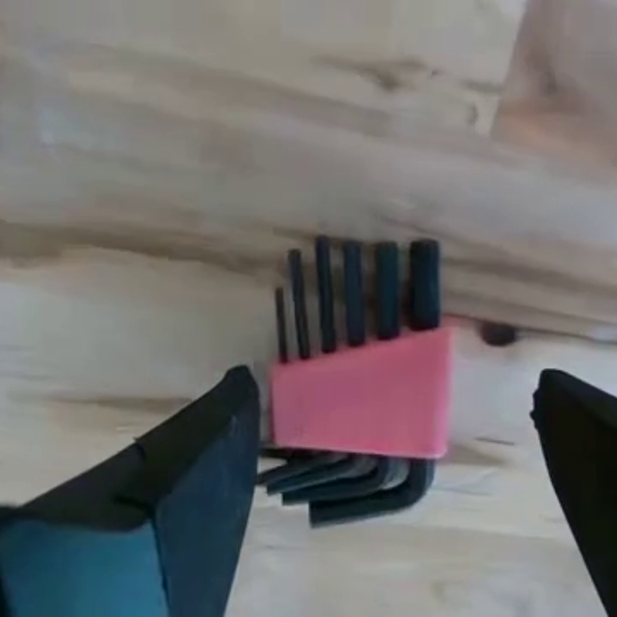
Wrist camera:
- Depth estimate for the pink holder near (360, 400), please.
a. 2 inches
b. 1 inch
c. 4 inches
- c
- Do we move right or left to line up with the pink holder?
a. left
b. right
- a
